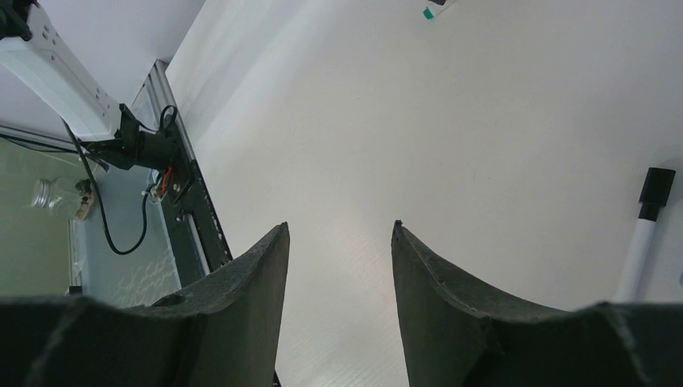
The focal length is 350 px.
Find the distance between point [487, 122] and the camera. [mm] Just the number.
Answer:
299
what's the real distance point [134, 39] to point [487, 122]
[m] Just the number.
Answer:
0.791
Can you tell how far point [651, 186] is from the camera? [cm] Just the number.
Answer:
21.7
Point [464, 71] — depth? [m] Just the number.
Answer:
0.320
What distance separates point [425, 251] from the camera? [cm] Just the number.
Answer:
11.4
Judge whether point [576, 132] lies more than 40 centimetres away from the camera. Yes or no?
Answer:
no
